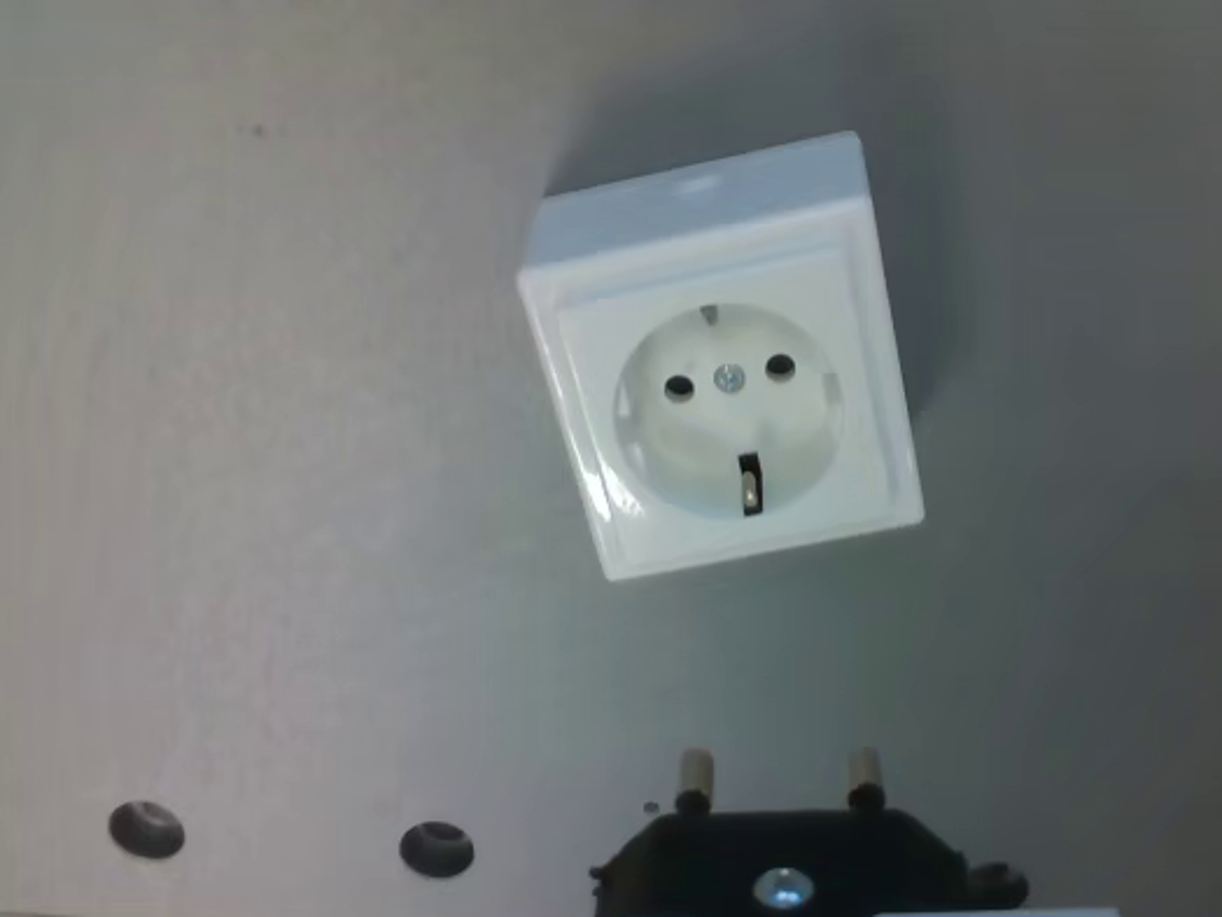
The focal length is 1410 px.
[INFO] width of the white socket @ 707,302: 0.058 m
[INFO] distance camera to the white socket @ 707,302: 0.231 m
